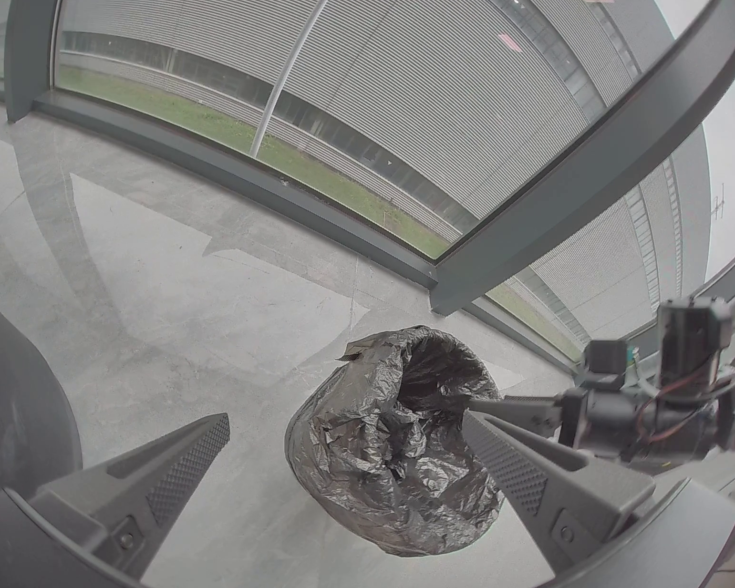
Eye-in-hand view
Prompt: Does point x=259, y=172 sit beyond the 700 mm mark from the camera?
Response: Nope

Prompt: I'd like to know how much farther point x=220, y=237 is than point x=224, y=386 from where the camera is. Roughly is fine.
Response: 114 mm

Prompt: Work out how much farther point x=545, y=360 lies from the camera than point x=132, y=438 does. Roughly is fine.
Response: 898 mm

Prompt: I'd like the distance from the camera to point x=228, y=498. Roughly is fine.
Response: 249 mm

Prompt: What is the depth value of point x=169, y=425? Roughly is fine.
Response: 254 mm

